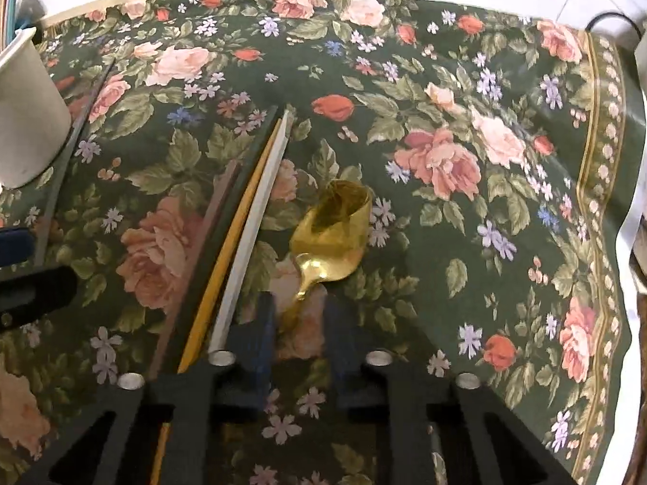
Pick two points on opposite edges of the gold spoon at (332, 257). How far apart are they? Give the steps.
Real span ~ 3.1 cm
Edge pixels: (291, 252), (360, 261)
Span in the image = sqrt((360 - 291)**2 + (261 - 252)**2) = 70 px
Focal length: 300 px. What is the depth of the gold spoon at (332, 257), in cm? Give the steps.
Distance = focal length * real span / span in the image = 300 * 3.1 / 70 = 13.3 cm
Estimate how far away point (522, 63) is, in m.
0.165
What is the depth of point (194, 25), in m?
0.225
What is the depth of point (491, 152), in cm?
17.4
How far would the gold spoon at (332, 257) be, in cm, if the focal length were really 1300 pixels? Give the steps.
Distance = focal length * real span / span in the image = 1300 * 3.1 / 70 = 57.6 cm
